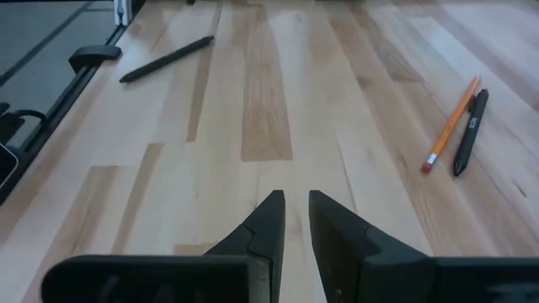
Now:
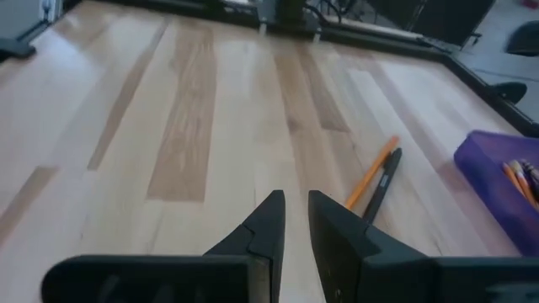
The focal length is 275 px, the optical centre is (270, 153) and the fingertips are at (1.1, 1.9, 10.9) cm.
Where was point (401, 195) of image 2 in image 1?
[493, 134]
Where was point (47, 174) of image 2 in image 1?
[158, 149]
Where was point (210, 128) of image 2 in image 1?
[283, 94]
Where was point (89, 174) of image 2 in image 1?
[189, 145]
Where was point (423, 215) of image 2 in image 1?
[522, 152]
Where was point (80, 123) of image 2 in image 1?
[171, 105]
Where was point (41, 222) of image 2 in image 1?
[163, 186]
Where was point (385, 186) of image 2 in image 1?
[475, 128]
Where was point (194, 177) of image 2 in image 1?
[278, 138]
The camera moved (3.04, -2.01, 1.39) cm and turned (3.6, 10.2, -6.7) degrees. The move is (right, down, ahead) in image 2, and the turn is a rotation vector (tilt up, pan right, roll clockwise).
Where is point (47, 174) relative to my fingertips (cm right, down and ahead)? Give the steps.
In image 1: (158, 149)
Lens distortion: small
With the camera's turn undone = (158, 149) rotated by (-3.6, -10.2, 6.7) degrees = (96, 149)
Parallax in x = 96 - 47 = 49 px
Pixels from centre = 96 - 270 = -174 px
Depth = (focal length * move right - pixels from centre * move ahead) / parallax = (275 * 3.04 - (-174) * 1.39) / 49 = (836 - (-241.86)) / 49 = 1077.86 / 49 = 22.0 cm
Right of the camera: about -18.1 cm
Down from the camera: about 1.7 cm
From the fingertips = (right, down, depth) - fingertips = (-18.1, 1.7, 22.0) - (1.1, 1.9, 10.9) = (-19.2, -0.2, 11.1) cm
Would closing now pinch that exact spot? no
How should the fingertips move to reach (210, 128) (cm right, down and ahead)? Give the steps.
In image 1: (283, 94)
Lens distortion: small
With the camera's turn undone = (283, 94) rotated by (-3.6, -10.2, 6.7) degrees = (240, 111)
Parallax in x = 240 - 210 = 30 px
Pixels from centre = 240 - 270 = -30 px
Depth = (focal length * move right - pixels from centre * move ahead) / parallax = (275 * 3.04 - (-30) * 1.39) / 30 = (836 - (-41.7)) / 30 = 877.7 / 30 = 29.3 cm
Right of the camera = (x - centre x) * depth / focal length = (210 - 270) * 29.3 / 275 = -6.4 cm
Down from the camera = (y - centre y) * depth / focal length = (128 - 153) * 29.3 / 275 = -2.7 cm
From the fingertips = (right, down, depth) - fingertips = (-6.4, -2.7, 29.3) - (1.1, 1.9, 10.9) = (-7.5, -4.6, 18.4) cm
Would closing now pinch that exact spot? no
